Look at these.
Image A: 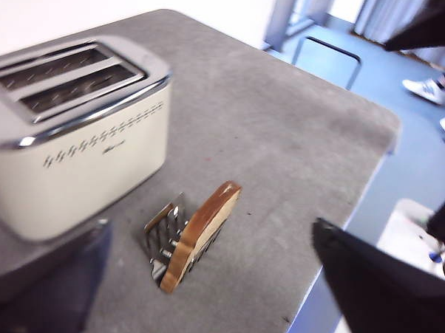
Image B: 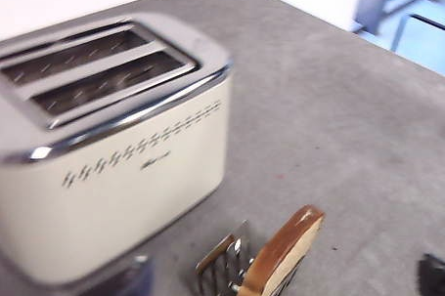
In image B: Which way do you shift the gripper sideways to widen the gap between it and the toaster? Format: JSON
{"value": "right"}
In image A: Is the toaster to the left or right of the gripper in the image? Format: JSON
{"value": "left"}
